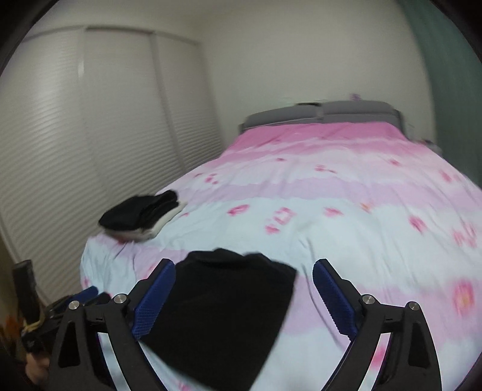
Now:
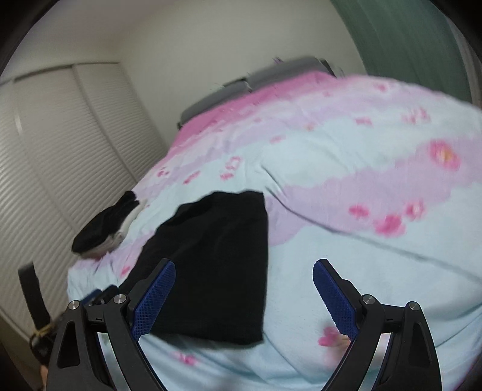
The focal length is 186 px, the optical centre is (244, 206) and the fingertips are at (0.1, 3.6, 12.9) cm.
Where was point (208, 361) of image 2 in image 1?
out of view
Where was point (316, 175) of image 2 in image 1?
[350, 275]
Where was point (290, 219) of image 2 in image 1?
[310, 313]
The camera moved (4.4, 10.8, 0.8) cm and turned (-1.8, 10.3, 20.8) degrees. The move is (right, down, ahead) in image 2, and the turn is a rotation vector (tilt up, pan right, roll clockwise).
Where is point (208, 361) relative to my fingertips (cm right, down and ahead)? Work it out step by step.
Match in image 1: out of view, so can't triangulate
Estimated depth ≈ 14.9 cm
Right of the camera ≈ -3.9 cm
Down from the camera ≈ 17.1 cm
From the fingertips = (right, down, depth) − fingertips = (-3.9, 17.1, 14.9) − (0.1, 3.6, 12.9) = (-4.0, 13.5, 2.0) cm
Between the fingers? no
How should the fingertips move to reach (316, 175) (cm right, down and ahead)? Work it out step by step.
Match in image 1: (350, 275)
Lens distortion: too large to triangulate
Estimated depth ≈ 32.2 cm
Right of the camera ≈ 13.3 cm
Down from the camera ≈ -5.8 cm
From the fingertips = (right, down, depth) − fingertips = (13.3, -5.8, 32.2) − (0.1, 3.6, 12.9) = (13.2, -9.4, 19.3) cm
Between the fingers? no
